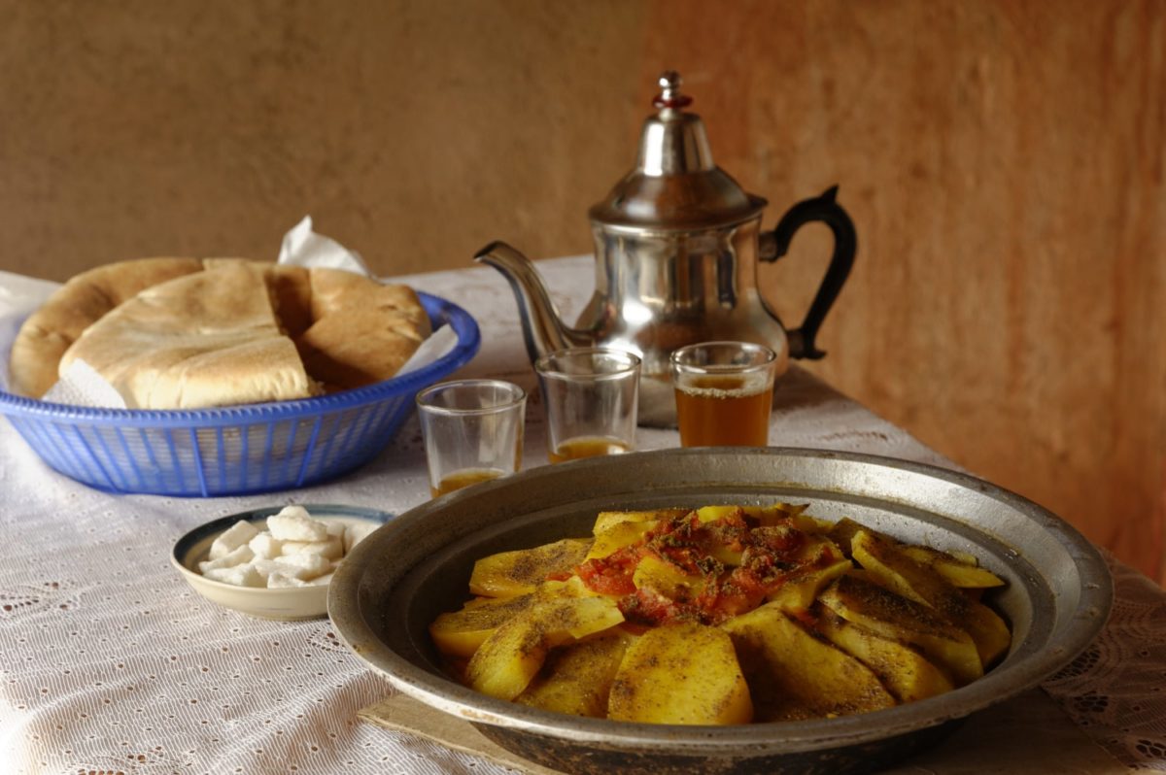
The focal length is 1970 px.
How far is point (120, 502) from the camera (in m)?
1.180
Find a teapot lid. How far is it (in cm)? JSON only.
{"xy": [674, 175], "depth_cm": 122.8}
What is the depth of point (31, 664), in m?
0.994
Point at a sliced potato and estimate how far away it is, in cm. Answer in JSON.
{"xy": [800, 670], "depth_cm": 86.9}
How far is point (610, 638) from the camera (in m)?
0.898
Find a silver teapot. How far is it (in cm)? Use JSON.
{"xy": [677, 260], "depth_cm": 122.5}
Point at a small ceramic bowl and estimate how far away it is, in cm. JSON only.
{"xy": [261, 596], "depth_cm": 100.5}
